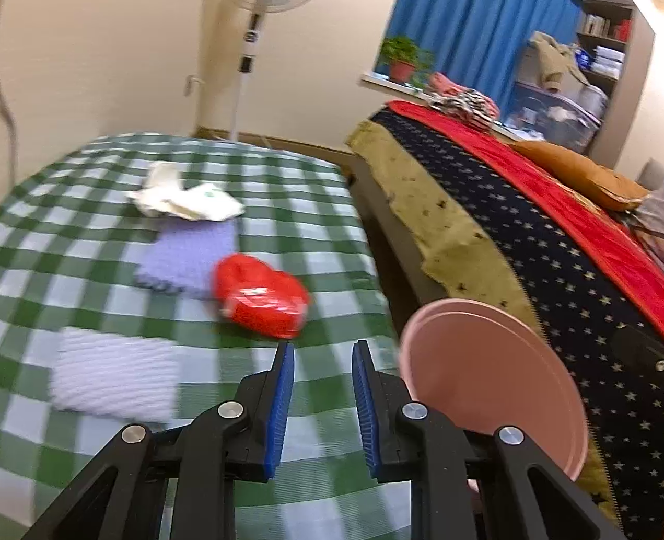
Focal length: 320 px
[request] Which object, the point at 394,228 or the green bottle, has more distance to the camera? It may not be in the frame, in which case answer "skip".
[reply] skip
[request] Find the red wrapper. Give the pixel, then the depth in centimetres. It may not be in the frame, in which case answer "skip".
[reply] 264,300, 23.0 cm
